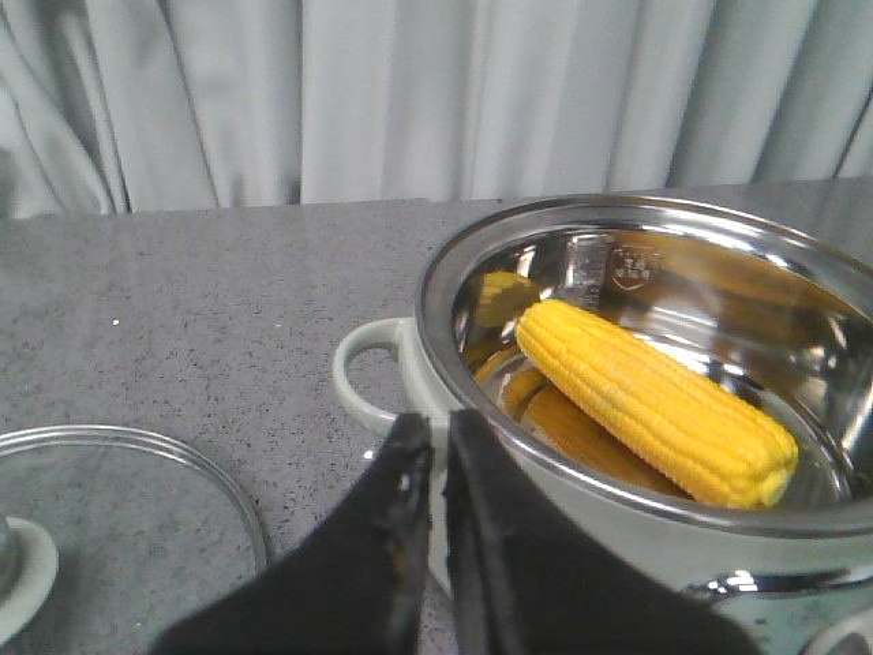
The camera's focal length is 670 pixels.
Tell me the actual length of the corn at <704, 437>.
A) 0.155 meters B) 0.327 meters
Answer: A)
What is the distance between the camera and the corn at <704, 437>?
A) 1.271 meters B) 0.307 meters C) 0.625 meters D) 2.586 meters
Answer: B)
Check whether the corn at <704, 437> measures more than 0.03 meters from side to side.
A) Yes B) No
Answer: A)
